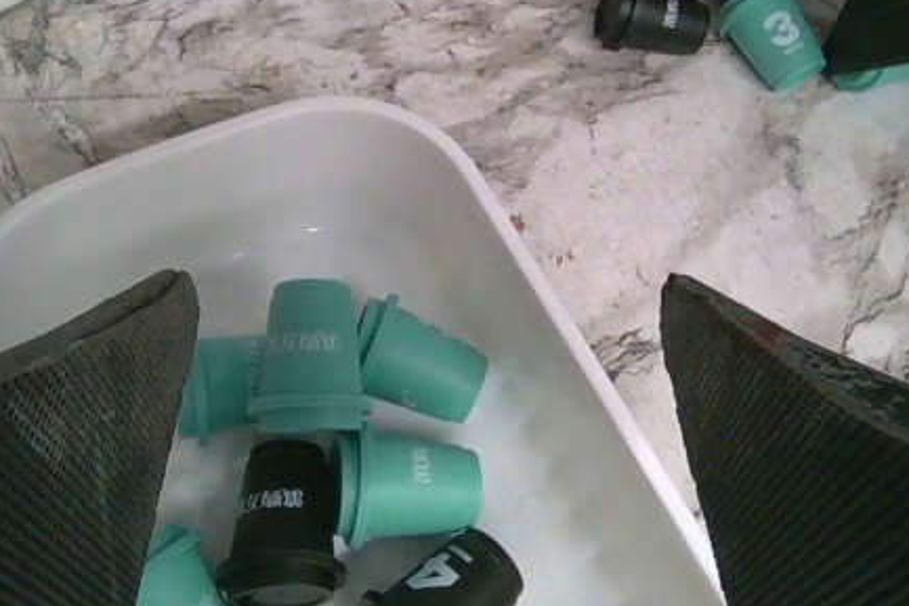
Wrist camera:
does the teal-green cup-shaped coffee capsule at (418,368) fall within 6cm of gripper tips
nope

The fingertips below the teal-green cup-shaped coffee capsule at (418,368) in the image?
nope

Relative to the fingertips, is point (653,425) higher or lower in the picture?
lower

